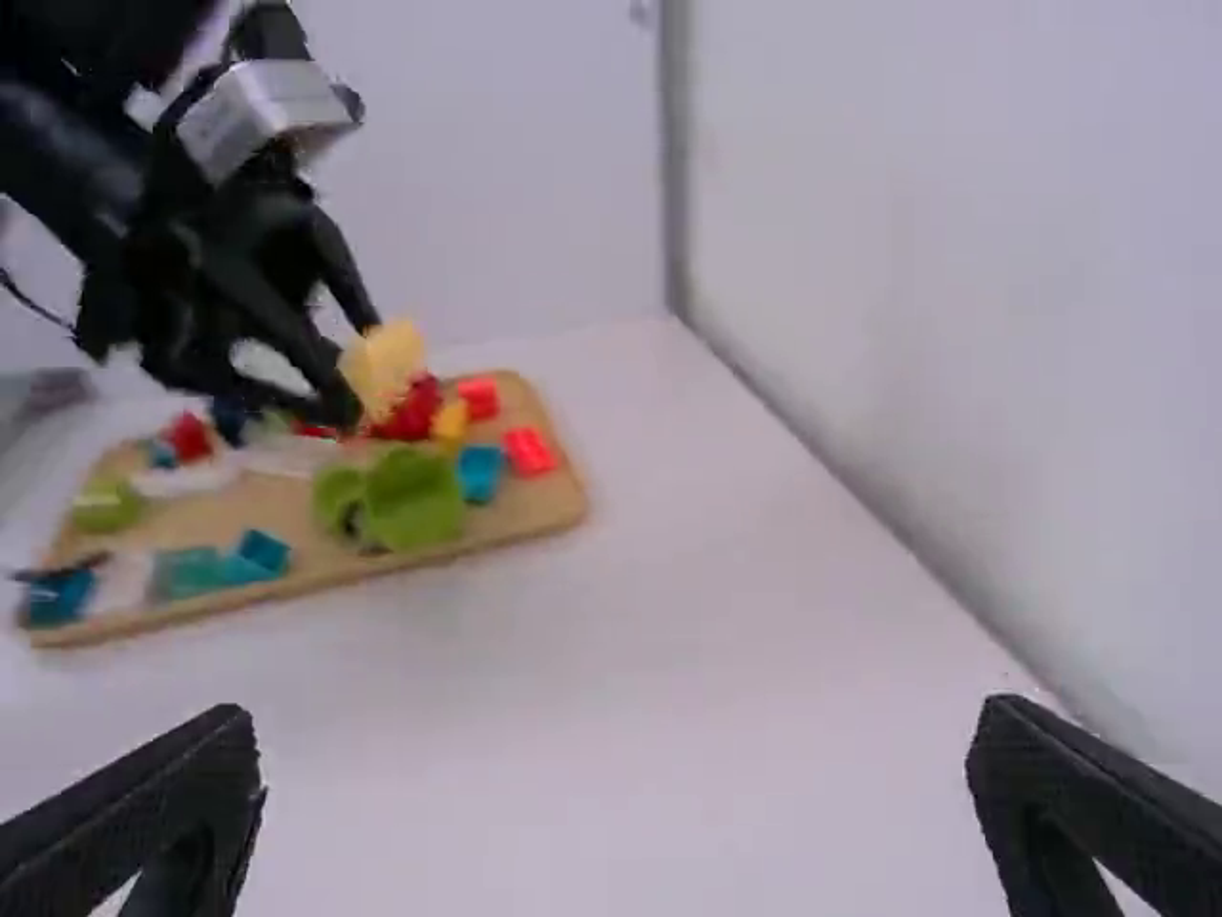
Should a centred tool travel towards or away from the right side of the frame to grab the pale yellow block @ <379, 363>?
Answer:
away from
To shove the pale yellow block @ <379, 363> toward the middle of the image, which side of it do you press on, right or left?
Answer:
left
